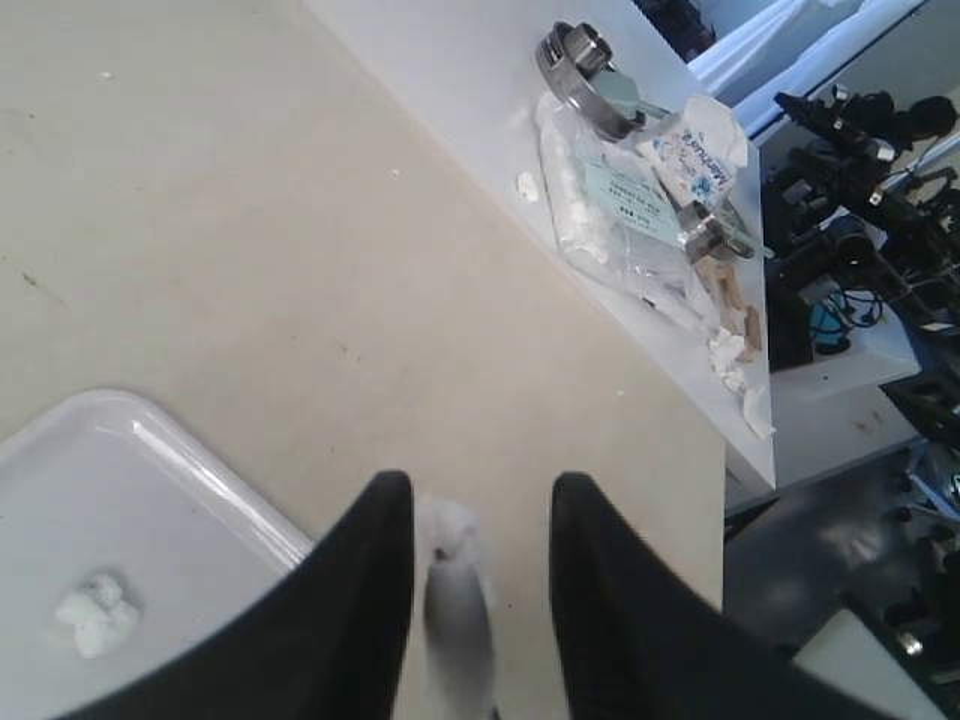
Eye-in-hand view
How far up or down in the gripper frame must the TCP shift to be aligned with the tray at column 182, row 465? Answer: 118 millimeters down
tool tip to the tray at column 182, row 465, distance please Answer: 284 millimeters
